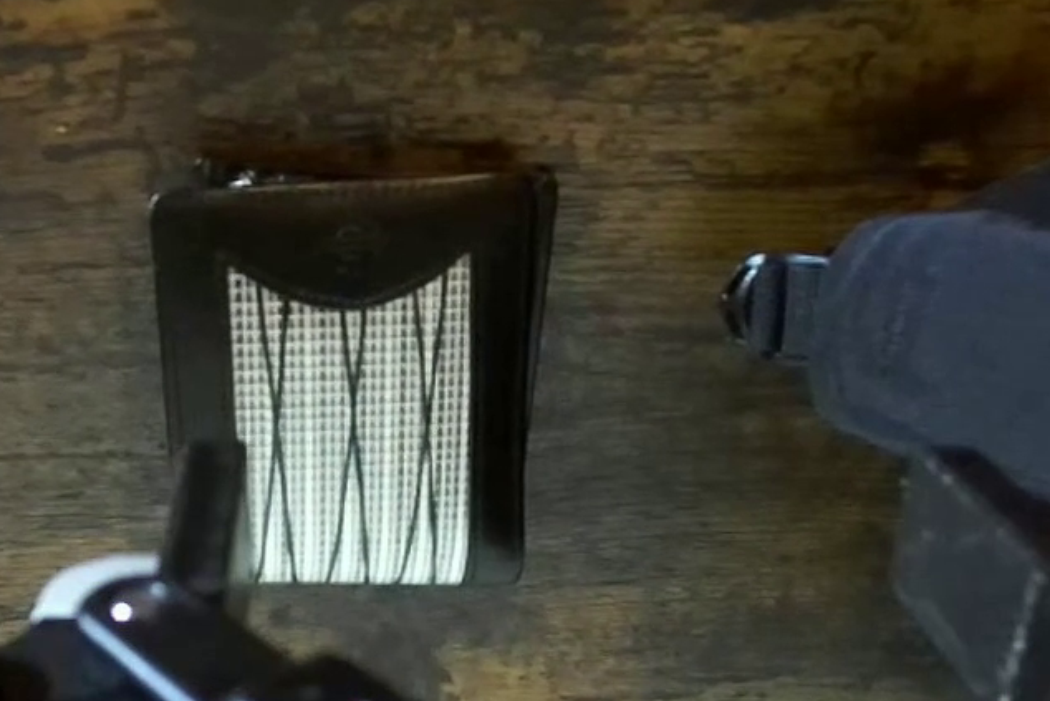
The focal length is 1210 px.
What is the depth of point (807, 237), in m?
0.307
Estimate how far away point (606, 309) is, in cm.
31.7
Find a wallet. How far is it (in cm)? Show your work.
Pixel: (355, 398)
Edges: (352, 151), (352, 585)
Apparent size = 585 − 151 = 434 px
True size ≈ 11.3 cm
Distance from the camera = focal length × true size / apparent size = 1210 × 11.3 / 434 = 31.5 cm
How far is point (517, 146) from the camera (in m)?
0.299
